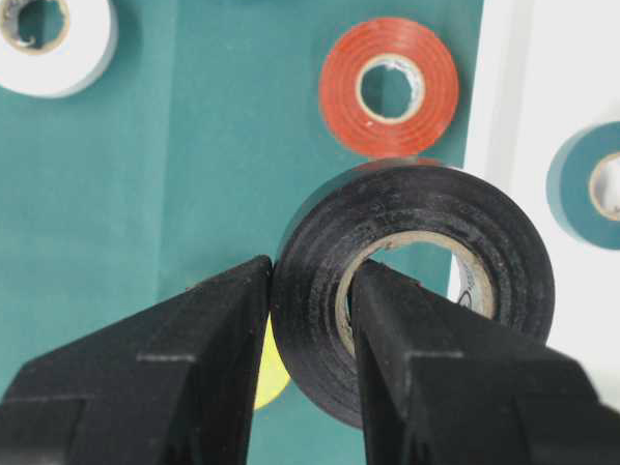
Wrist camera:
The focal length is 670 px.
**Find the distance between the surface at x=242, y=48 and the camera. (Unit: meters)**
Around 0.357m

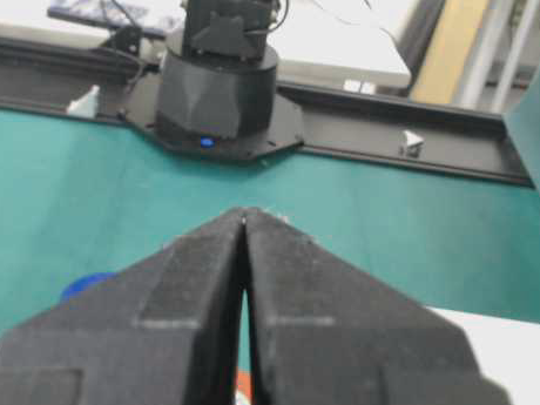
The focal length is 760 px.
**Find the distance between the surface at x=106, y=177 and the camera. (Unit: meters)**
Around 0.704m

